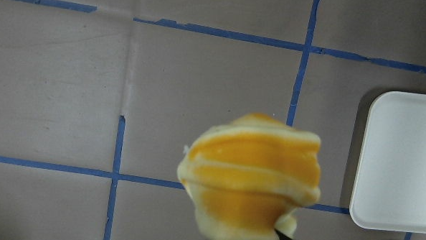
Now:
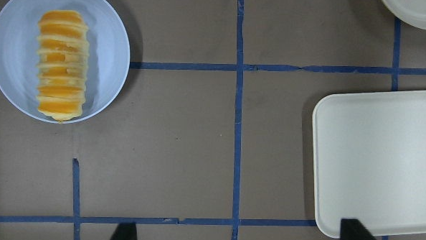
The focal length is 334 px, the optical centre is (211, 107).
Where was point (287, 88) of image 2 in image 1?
[350, 77]
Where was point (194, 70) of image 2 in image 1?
[260, 43]
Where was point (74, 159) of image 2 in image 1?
[121, 116]
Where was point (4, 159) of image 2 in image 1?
[48, 105]
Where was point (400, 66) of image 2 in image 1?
out of view
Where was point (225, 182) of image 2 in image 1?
hidden
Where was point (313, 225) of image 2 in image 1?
[346, 213]
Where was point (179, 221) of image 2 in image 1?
hidden
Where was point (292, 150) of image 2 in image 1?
[341, 140]
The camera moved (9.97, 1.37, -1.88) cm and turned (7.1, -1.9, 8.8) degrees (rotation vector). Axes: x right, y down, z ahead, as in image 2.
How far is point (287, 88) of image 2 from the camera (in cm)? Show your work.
Same point in image 1: (350, 77)
Lens distortion: small
With the camera's turn undone = (350, 77) rotated by (-7.1, 1.9, -8.8) degrees = (359, 96)
Shift in x = 359 - 287 = 72 px
Pixels from centre = 359 - 211 = 148 px
Depth = (focal length × move right - pixels from centre × move ahead) / shift = (334 × 9.97 - 148 × (-1.88)) / 72 = (3329.98 - (-278.24)) / 72 = 3608.22 / 72 = 50.1 cm
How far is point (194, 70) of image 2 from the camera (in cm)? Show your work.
Same point in image 1: (260, 43)
Lens distortion: small
With the camera's turn undone = (260, 43) rotated by (-7.1, 1.9, -8.8) degrees = (263, 77)
Shift in x = 263 - 194 = 69 px
Pixels from centre = 263 - 211 = 52 px
Depth = (focal length × move right - pixels from centre × move ahead) / shift = (334 × 9.97 - 52 × (-1.88)) / 69 = (3329.98 - (-97.76)) / 69 = 3427.74 / 69 = 49.7 cm
